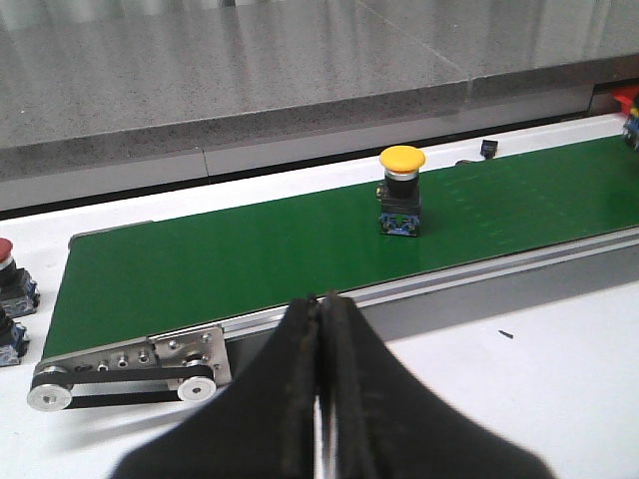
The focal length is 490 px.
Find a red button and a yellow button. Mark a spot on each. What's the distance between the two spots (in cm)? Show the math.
Red button: at (5, 244), depth: about 45.8 cm
Yellow button: at (400, 159), depth: about 41.3 cm
Difference across the image: about 36.7 cm
Depth difference = 45.8 - 41.3 = 4.5 cm
Distance = sqrt(difference across the image^2 + depth difference^2) = sqrt(36.7^2 + 4.5^2) = 37.0 cm
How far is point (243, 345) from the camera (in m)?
0.43
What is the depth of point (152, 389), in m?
0.37
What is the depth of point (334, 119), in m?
0.66
